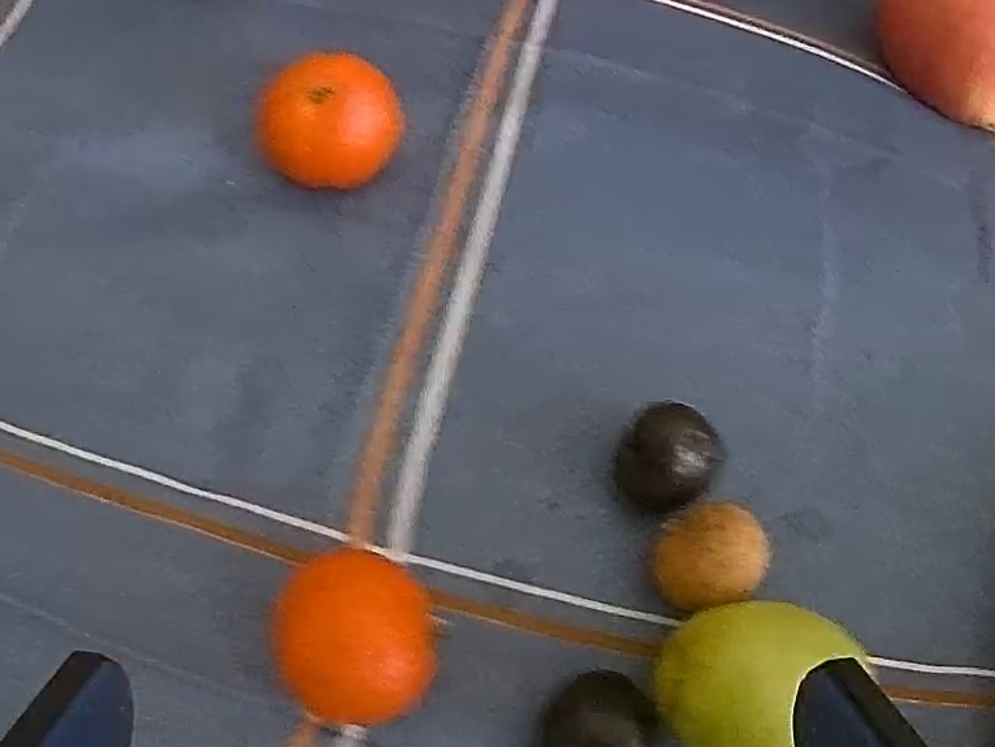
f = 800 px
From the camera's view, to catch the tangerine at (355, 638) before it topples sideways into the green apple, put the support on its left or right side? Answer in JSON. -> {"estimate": "right"}
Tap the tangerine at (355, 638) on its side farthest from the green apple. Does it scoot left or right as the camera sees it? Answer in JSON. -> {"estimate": "right"}
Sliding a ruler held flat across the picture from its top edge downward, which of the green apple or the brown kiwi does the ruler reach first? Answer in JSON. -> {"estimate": "the brown kiwi"}
